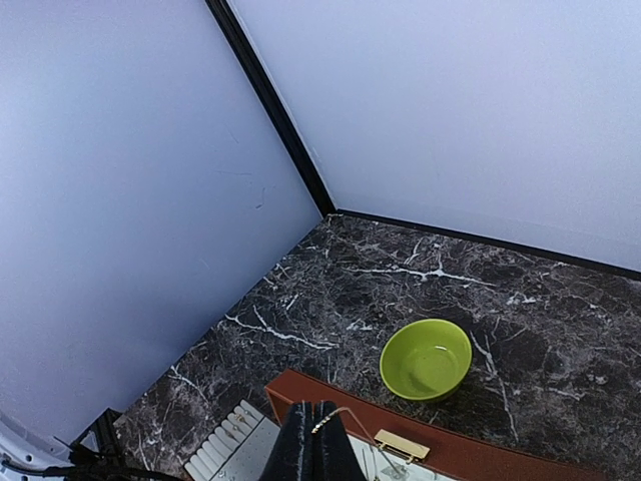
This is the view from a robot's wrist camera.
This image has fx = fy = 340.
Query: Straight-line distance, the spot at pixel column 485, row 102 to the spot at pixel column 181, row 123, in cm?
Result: 54.7cm.
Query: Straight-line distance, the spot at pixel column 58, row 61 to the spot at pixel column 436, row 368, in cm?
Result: 78.4cm.
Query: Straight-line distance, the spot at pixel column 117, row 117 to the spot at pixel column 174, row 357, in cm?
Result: 52.0cm.
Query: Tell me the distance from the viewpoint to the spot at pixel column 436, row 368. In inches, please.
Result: 15.7in.
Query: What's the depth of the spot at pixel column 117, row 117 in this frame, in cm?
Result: 54.3cm.
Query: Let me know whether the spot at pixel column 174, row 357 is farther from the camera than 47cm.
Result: Yes.
